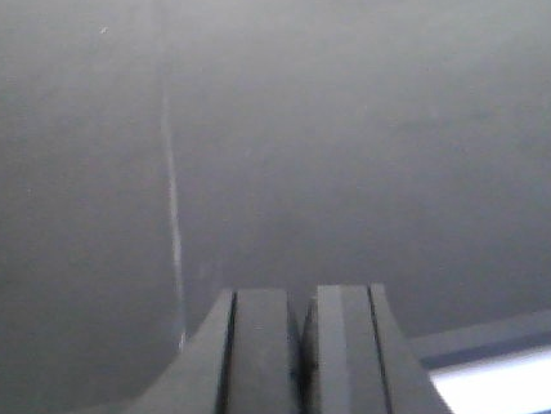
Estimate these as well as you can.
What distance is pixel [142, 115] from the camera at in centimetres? 45.3 cm.
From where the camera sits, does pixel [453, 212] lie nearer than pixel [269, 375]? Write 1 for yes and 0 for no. 0
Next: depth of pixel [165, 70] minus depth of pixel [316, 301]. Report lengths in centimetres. 39.0 cm.
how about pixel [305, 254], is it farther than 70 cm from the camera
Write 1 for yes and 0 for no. 0
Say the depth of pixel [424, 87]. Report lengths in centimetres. 44.8 cm.
